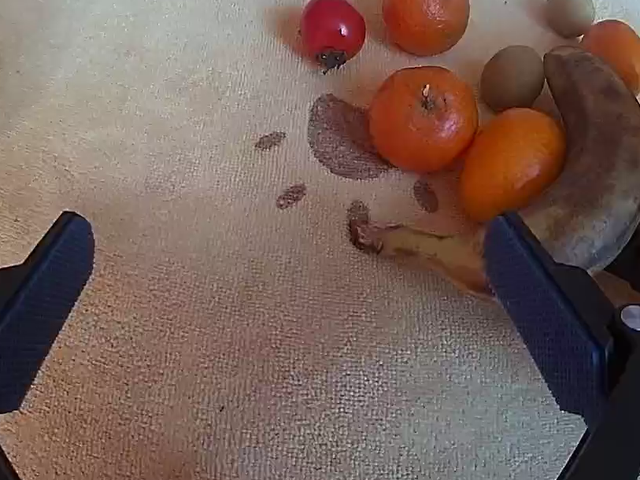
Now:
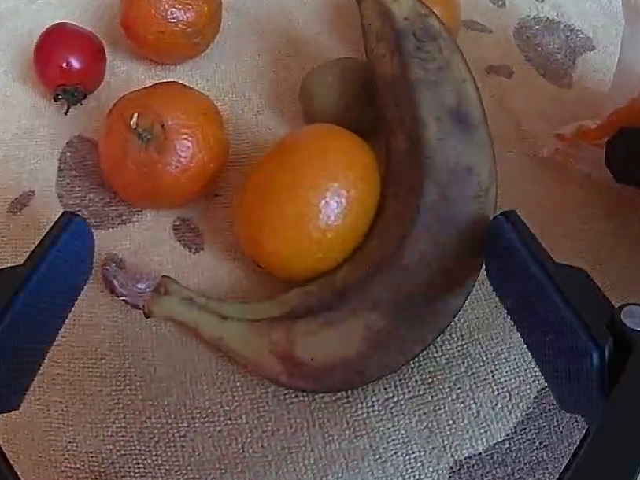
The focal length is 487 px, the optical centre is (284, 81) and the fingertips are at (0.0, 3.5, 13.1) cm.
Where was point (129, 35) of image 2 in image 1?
[390, 21]
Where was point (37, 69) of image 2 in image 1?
[304, 28]
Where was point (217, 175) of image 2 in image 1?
[464, 151]
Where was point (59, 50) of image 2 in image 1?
[330, 17]
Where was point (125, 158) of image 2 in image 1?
[407, 120]
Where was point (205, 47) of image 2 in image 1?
[449, 48]
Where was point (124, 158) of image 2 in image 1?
[406, 120]
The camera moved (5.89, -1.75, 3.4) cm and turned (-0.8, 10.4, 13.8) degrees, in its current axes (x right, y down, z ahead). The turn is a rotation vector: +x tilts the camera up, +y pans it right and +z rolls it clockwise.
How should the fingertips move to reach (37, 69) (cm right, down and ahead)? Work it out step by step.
Same point in image 1: (304, 28)
Lens distortion: too large to triangulate
Depth ≈ 16.2 cm
Right of the camera ≈ -9.0 cm
Down from the camera ≈ -0.4 cm
From the fingertips = (right, down, depth) - fingertips = (-9.0, -0.4, 16.2) - (0.0, 3.5, 13.1) = (-9.0, -3.9, 3.1) cm
Is that point where the fingertips would close? no
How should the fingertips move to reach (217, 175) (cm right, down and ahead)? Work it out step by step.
Same point in image 1: (464, 151)
Lens distortion: too large to triangulate
Depth ≈ 14.1 cm
Right of the camera = (x - centre x) * depth / focal length = (217 - 284) * 14.1 / 487 = -1.9 cm
Down from the camera = (y - centre y) * depth / focal length = (175 - 81) * 14.1 / 487 = 2.7 cm
From the fingertips = (right, down, depth) - fingertips = (-1.9, 2.7, 14.1) - (0.0, 3.5, 13.1) = (-1.9, -0.8, 1.0) cm
Is that point where the fingertips would close? maybe
